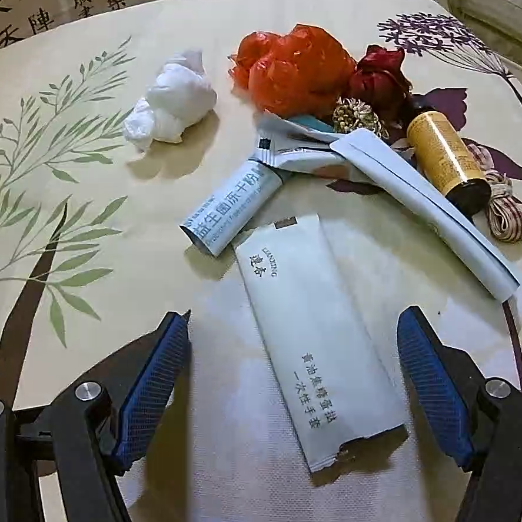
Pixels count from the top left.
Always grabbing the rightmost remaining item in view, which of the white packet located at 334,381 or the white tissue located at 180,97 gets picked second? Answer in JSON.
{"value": "the white tissue"}
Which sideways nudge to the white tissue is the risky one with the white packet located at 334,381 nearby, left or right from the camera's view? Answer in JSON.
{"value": "right"}
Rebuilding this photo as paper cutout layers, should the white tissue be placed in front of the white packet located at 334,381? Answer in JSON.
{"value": "no"}
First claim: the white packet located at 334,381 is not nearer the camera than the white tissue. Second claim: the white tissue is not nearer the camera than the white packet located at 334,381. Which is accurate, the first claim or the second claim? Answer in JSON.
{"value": "the second claim"}
